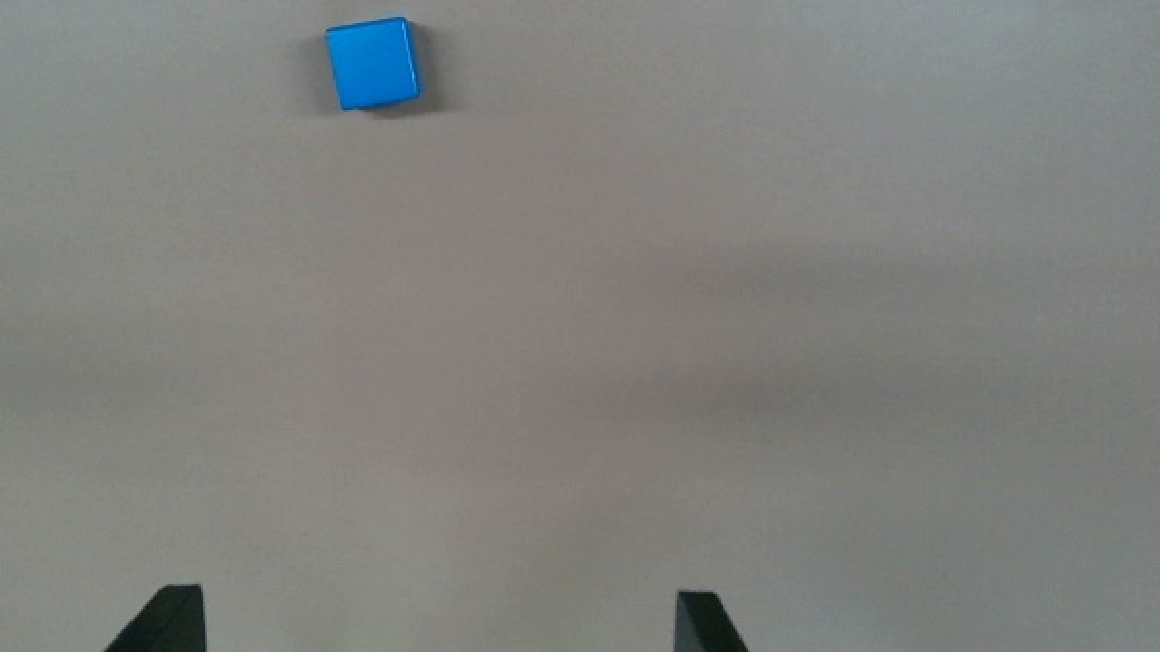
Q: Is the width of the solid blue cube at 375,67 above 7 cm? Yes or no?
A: no
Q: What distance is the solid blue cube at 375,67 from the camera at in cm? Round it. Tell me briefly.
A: From the viewpoint of this photo, the solid blue cube at 375,67 is 49 cm away.
